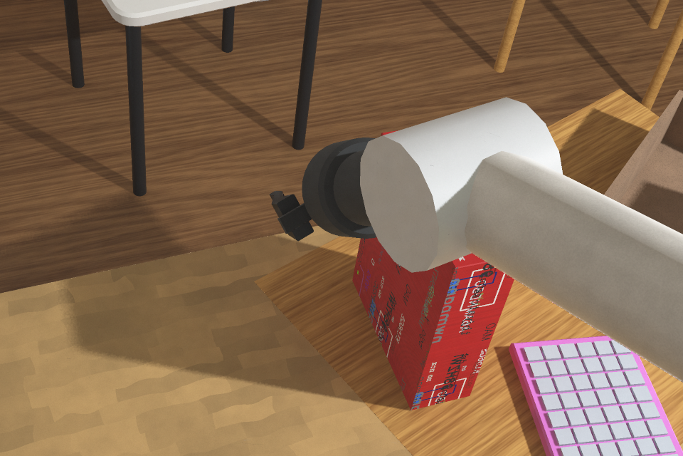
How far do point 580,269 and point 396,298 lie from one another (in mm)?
537

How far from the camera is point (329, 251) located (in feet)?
3.520

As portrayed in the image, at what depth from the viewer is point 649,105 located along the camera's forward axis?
2484 millimetres

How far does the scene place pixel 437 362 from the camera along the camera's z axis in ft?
2.938

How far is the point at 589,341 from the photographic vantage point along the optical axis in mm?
1012

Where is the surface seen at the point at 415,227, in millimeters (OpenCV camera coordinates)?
(34, 0, 453)

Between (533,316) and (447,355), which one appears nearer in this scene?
(447,355)

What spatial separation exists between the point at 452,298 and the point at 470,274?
0.029 metres

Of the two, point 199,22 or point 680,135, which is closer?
point 680,135

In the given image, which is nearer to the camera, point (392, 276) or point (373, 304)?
point (392, 276)

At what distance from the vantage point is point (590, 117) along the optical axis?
1.285 meters

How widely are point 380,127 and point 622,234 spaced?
195.6 cm

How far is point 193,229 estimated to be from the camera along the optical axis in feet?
6.716

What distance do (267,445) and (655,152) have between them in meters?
0.646

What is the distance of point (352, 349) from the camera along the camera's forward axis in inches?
38.88

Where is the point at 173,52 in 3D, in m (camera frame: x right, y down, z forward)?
(-0.411, -0.430, 2.433)

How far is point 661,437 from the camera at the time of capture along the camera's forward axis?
93.9 cm

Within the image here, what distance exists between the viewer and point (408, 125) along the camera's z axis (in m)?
2.353

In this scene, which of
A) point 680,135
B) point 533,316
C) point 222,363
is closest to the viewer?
point 222,363

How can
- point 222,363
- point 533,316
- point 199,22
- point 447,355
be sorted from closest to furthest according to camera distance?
1. point 447,355
2. point 222,363
3. point 533,316
4. point 199,22

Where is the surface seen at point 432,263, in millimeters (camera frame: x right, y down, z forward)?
(42, 16, 452)

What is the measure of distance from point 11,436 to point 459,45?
1933 millimetres

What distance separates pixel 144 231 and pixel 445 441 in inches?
48.07
